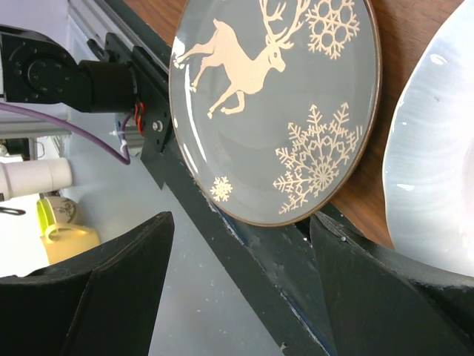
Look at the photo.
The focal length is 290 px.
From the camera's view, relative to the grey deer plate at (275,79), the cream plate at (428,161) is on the right.
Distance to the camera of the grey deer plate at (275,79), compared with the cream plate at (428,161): farther.
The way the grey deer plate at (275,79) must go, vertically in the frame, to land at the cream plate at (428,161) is down.
